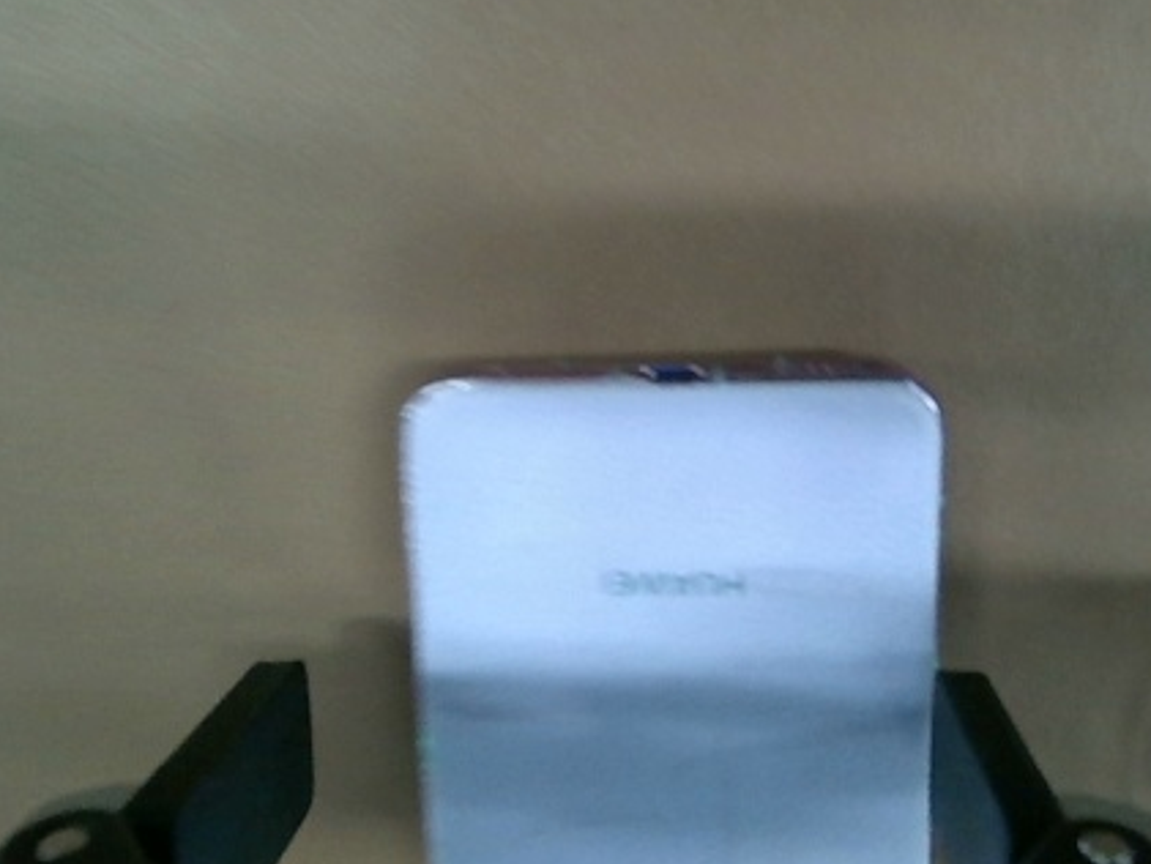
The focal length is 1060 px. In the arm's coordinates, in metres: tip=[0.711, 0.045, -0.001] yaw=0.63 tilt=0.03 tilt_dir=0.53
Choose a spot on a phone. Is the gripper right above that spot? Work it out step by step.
Phone: pixel (673, 652)
Spot straight below the gripper: (631, 695)
Gap right in the image ≈ 0.007 m
Gap up in the image ≈ 0.012 m
Image right, in the arm's axes = (cos(yaw), sin(yaw)) = (cos(0.63), sin(0.63)) = (0.808, 0.589)
Image up, in the arm's axes = (-sin(yaw), cos(yaw)) = (-0.589, 0.808)
Move = gap right × image right + gap up × image up = 0.007 × (0.808, 0.589) + 0.012 × (-0.589, 0.808) = (-0.001, 0.014) m
Goal = tip + move = (0.711, 0.045) + (-0.001, 0.014) = (0.710, 0.059) m
Distance to move = √((-0.001)² + 0.014²) = 0.014 m
Lined up (within 0.02 m)? 0.014 < 0.02, so yes
